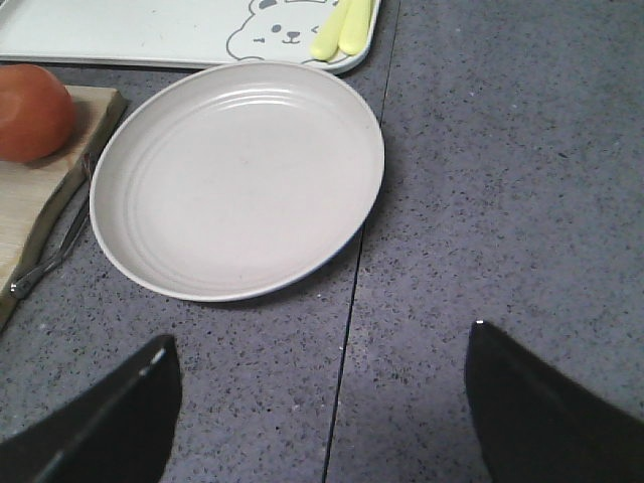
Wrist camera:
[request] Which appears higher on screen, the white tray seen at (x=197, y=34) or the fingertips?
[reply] The white tray seen at (x=197, y=34).
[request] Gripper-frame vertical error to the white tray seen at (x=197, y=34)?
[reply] Up 79 mm.
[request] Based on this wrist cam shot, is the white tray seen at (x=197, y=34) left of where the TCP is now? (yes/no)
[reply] Yes.
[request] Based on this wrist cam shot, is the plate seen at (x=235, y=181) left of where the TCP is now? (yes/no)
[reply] Yes.
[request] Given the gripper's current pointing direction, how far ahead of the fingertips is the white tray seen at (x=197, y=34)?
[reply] 376 mm.
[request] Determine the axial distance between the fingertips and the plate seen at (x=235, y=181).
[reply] 239 mm.
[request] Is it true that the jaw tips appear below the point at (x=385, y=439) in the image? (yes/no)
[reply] No.
